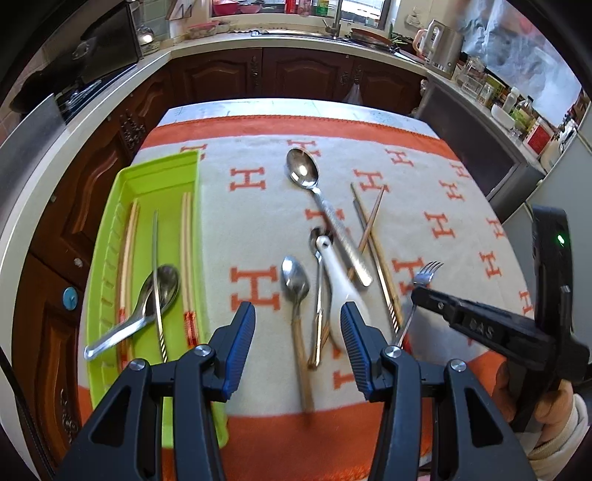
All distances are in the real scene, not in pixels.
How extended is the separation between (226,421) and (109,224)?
232 mm

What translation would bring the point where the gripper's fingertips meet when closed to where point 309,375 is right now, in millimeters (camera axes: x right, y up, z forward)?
(13, -74, 46)

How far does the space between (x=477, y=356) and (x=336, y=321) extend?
19.8cm

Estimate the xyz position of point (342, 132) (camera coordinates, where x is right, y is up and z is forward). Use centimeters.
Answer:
(8.8, 21.6, 37.0)

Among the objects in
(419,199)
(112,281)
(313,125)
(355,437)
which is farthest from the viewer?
(313,125)

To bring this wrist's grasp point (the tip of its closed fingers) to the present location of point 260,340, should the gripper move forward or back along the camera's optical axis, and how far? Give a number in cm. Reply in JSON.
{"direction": "forward", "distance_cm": 5.8}

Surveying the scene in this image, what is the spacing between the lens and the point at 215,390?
6.3cm

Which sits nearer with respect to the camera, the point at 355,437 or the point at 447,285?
the point at 355,437

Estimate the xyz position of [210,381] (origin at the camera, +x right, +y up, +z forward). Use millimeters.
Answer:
(-29, -46, 66)

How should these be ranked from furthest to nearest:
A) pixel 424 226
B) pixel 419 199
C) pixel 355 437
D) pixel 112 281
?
pixel 419 199, pixel 424 226, pixel 112 281, pixel 355 437

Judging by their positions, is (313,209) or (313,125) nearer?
(313,209)

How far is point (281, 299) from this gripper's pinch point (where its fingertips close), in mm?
82

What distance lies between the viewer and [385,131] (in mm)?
397

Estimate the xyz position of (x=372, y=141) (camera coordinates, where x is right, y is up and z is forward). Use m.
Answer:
(0.144, 0.200, 0.367)

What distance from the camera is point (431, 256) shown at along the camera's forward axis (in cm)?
25.2

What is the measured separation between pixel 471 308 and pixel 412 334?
0.102 metres

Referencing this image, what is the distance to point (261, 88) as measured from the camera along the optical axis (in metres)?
0.735

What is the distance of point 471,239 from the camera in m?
0.278

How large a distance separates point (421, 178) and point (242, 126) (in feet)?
1.062

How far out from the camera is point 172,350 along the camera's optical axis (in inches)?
6.75

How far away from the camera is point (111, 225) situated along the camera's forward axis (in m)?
0.195

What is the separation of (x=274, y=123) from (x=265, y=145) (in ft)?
0.242

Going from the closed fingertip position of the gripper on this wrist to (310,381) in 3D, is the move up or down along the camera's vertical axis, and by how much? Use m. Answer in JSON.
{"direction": "down", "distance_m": 0.079}

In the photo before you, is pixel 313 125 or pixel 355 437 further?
pixel 313 125

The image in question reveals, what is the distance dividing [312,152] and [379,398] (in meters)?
0.331

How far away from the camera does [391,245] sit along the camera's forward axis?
0.254 m

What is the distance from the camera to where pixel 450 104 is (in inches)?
24.13
